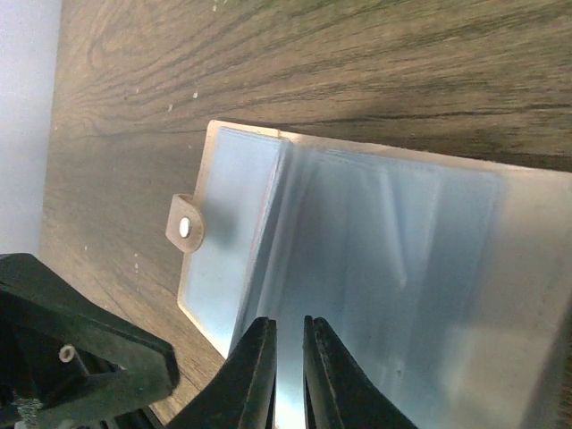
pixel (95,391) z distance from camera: 11.1 cm.
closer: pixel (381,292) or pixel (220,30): Pixel (381,292).
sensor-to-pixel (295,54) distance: 14.2 cm.
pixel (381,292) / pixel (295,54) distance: 10.0 cm.
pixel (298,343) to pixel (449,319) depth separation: 3.7 cm.
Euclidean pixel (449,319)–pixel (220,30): 17.7 cm.
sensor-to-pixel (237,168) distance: 15.7 cm.
